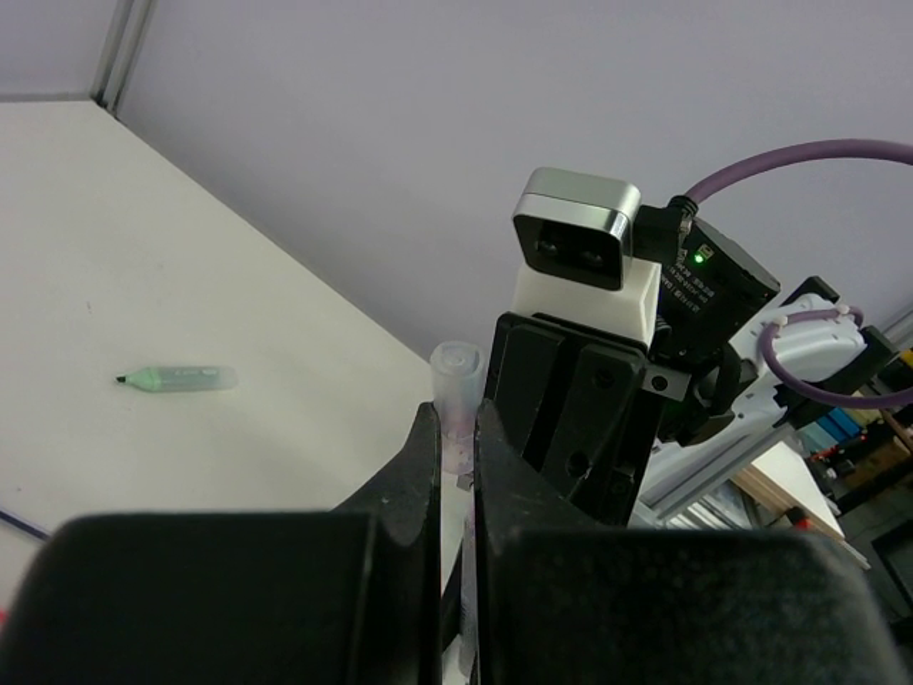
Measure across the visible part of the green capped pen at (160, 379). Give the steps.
True size: about 10.6 cm
Edge pixels: (116, 379), (237, 379)
Size in the image = 237 - 116 = 121 px
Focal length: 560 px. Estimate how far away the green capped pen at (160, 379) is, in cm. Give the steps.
Depth = focal length * true size / size in the image = 560 * 10.6 / 121 = 49.1 cm
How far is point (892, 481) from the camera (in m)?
3.499
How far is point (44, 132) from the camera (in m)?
0.638
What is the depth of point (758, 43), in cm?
60.6
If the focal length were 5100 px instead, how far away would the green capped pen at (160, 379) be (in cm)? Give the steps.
Depth = focal length * true size / size in the image = 5100 * 10.6 / 121 = 446.8 cm
